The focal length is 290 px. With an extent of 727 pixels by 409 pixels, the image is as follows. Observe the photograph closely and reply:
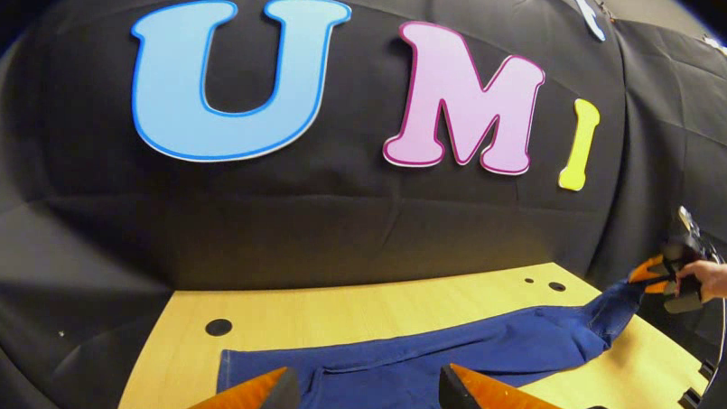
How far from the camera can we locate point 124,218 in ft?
1.241

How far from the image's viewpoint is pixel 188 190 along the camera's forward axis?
403mm

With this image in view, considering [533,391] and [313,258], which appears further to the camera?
[313,258]

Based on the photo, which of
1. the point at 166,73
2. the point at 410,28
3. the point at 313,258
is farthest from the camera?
the point at 313,258

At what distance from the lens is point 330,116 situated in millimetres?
426

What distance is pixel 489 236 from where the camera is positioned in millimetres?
636

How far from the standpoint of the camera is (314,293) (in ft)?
1.901

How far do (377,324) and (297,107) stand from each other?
17.52 inches

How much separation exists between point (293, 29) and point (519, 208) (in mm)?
627

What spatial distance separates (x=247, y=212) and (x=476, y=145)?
434 millimetres

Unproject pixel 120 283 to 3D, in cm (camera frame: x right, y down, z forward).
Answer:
(-49.5, 15.8, 40.9)

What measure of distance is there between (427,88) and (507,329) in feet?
1.724

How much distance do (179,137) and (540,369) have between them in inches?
28.23

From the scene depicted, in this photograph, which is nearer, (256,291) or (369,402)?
(369,402)

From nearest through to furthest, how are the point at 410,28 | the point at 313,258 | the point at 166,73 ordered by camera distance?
1. the point at 166,73
2. the point at 410,28
3. the point at 313,258

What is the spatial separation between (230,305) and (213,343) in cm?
11.9

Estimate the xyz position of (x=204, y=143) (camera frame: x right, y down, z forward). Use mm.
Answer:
(-233, -111, 375)

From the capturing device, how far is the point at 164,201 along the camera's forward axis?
1.300 feet

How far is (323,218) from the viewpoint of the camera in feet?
1.646

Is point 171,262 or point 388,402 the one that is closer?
point 388,402

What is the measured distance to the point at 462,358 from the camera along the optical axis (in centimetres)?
39.6

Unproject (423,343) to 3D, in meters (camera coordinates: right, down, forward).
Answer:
(0.104, 0.270, 0.437)

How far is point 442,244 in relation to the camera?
1.989ft
